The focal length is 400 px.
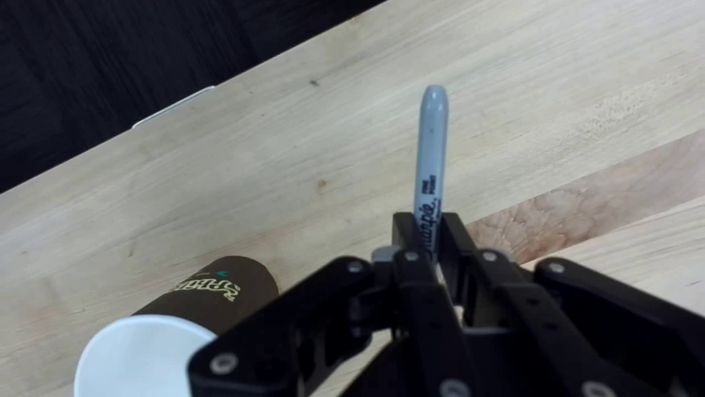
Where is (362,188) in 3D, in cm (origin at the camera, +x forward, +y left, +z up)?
(27.3, -0.5, 0.8)

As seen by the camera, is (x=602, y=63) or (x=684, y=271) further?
(x=684, y=271)

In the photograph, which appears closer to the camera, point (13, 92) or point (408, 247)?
point (408, 247)

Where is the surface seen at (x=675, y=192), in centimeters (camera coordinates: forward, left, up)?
(26.3, -20.8, 0.4)

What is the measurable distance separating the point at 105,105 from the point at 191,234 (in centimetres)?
110.0

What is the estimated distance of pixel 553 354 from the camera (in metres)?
0.078

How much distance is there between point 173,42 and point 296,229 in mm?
1048

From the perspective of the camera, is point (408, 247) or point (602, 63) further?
point (602, 63)

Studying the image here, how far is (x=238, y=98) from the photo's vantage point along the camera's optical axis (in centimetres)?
26.4

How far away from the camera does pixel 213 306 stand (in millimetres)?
209

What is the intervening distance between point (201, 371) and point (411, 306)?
0.154 feet

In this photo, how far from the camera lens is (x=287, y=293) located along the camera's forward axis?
108 millimetres

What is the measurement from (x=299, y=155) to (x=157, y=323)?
0.133m

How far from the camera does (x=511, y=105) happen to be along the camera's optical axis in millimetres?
256

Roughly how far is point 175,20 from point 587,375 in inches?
49.66

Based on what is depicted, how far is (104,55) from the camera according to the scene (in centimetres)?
112.7

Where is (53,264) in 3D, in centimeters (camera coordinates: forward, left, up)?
(29.9, 22.3, -4.8)

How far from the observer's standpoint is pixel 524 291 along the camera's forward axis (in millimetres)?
102

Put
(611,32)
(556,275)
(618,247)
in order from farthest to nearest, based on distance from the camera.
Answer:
1. (618,247)
2. (611,32)
3. (556,275)

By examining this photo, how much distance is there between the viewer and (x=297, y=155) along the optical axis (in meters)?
0.270

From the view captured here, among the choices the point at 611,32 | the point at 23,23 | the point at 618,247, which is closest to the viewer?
the point at 611,32

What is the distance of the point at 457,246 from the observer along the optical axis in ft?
0.457
